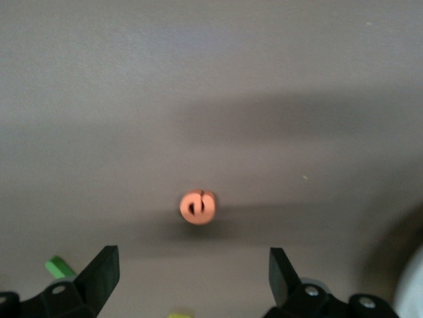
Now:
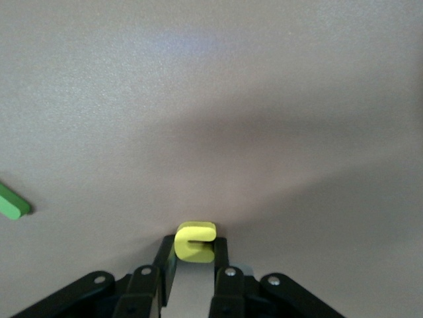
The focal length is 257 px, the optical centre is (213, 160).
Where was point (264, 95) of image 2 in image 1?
[249, 257]
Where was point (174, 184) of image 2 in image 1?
[176, 291]
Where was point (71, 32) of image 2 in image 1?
[130, 190]
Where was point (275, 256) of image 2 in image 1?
out of view
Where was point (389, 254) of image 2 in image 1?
out of view
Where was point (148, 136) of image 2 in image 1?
[166, 261]
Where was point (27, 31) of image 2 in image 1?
[102, 182]
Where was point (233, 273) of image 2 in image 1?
on the gripper
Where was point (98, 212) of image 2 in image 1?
[122, 294]
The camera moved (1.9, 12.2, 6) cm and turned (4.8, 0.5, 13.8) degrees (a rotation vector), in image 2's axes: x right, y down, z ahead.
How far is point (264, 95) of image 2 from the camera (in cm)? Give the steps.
Match in image 1: (249, 257)
Lens distortion: small
Without the rotation = (249, 257) rotated by (-4.8, -0.5, -13.8) degrees = (273, 270)
Disparity in y = 270 − 95 = 175 px
Pixels from centre = 270 − 160 = 110 px
Depth = (focal length × move down − pixels from centre × move ahead) / disparity = (257 × 12.2 − 110 × 6) / 175 = (3135.4 − 660) / 175 = 2475.4 / 175 = 14.1 cm
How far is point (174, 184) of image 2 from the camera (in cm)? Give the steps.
Match in image 1: (176, 291)
Lens distortion: small
Without the rotation = (176, 291) rotated by (-4.8, -0.5, -13.8) degrees = (208, 325)
Disparity in y = 325 − 184 = 141 px
Pixels from centre = 325 − 160 = 165 px
Depth = (focal length × move down − pixels from centre × move ahead) / disparity = (257 × 12.2 − 165 × 6) / 141 = (3135.4 − 990) / 141 = 2145.4 / 141 = 15.2 cm
